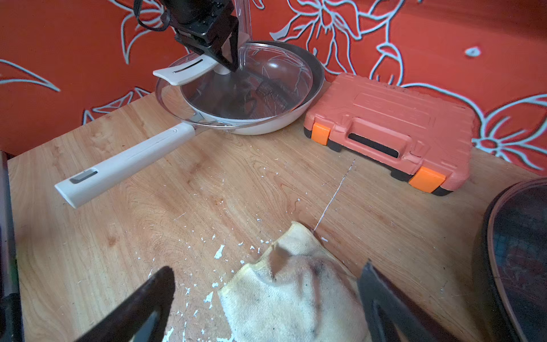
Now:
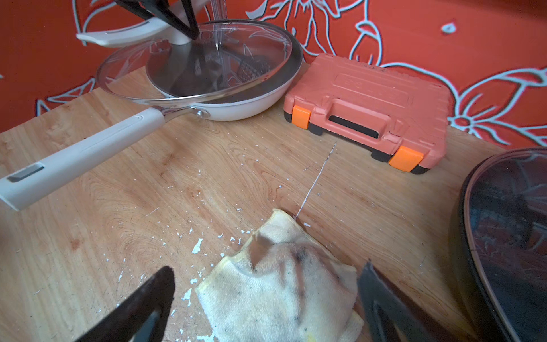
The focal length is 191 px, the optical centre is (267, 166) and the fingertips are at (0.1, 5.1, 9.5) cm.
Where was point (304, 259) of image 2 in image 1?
[322, 273]
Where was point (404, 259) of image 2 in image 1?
[424, 282]
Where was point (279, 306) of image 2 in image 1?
[296, 317]
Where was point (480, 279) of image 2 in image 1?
[503, 306]
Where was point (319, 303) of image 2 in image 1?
[335, 318]
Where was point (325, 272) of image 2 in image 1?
[342, 287]
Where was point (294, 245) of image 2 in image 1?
[311, 258]
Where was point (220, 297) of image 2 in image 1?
[241, 302]
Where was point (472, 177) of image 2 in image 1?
[497, 201]
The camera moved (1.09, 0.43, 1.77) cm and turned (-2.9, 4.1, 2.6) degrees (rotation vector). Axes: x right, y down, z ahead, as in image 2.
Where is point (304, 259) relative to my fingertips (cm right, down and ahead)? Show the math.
Same point in image 1: (322, 273)
Lens distortion: small
Corrected for the turn = (322, 273) rotated by (2.9, -4.1, -2.6) degrees = (311, 257)
Disparity in x = 311 - 304 = 7 px, too small to triangulate
Depth ~ 23.3 cm
Right of the camera ~ 4.5 cm
Down from the camera ~ 10.6 cm
Offset = (right, down, depth) - fingertips = (4.5, 10.6, 23.3) - (0.1, 5.1, 9.5) = (4.4, 5.5, 13.8) cm
Would closing now pinch that exact spot? no
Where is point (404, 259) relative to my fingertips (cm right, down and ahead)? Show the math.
Same point in image 1: (424, 282)
Lens distortion: small
Corrected for the turn = (424, 282) rotated by (2.9, -4.1, -2.6) degrees = (403, 257)
Disparity in y = 257 - 259 = -2 px, too small to triangulate
Depth ~ 25.6 cm
Right of the camera ~ 18.4 cm
Down from the camera ~ 11.6 cm
Offset = (right, down, depth) - fingertips = (18.4, 11.6, 25.6) - (0.1, 5.1, 9.5) = (18.3, 6.5, 16.1) cm
Would closing now pinch that exact spot? no
